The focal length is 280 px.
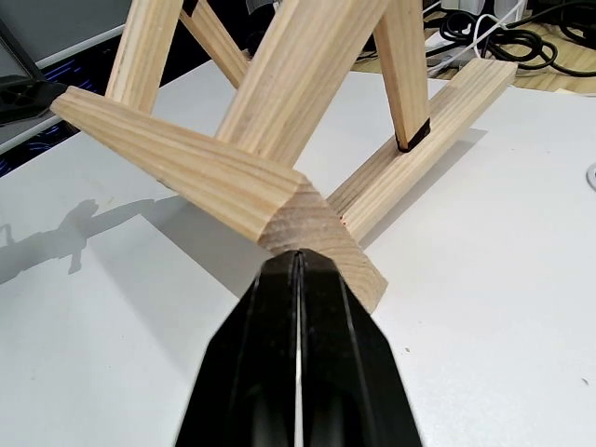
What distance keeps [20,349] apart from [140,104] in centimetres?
23.2

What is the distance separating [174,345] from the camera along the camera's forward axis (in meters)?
0.21

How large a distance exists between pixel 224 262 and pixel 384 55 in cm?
19.3

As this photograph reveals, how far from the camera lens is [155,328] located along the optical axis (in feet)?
0.74

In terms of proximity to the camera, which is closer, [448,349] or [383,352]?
[383,352]

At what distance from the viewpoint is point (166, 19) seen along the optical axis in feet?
0.63

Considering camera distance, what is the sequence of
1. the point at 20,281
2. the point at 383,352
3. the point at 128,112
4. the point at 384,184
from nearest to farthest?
the point at 383,352, the point at 128,112, the point at 384,184, the point at 20,281

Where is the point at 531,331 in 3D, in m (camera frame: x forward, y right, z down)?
(0.164, 0.136, 0.053)

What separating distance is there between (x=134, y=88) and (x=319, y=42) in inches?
6.20

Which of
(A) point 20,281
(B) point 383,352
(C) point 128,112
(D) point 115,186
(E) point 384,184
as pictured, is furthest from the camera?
(D) point 115,186

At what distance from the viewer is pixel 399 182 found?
193 mm

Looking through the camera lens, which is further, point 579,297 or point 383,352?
point 579,297

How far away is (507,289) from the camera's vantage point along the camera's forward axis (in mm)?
182

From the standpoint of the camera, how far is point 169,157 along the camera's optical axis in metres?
0.12

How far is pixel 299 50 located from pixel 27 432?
0.29 meters

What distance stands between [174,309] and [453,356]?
0.668 feet

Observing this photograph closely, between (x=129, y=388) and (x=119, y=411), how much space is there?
0.046ft

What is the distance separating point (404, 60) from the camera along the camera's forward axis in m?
0.15

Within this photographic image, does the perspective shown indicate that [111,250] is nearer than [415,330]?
No

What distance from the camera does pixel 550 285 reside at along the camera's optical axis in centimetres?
17.8

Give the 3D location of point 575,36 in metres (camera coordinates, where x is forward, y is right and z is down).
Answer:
(0.377, 0.386, -0.282)

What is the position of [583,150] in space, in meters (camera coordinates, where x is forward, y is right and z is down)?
(0.242, 0.248, -0.078)

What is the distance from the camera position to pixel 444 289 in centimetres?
19.2
